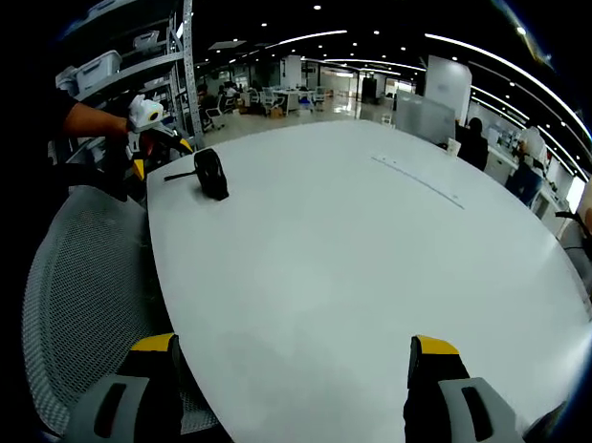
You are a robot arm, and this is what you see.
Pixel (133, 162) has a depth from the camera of 30.6 centimeters.
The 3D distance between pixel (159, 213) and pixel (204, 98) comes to 515.5 centimeters.
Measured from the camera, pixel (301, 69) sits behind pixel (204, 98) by 63.2 centimeters.
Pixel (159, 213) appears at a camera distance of 34.1 centimeters.
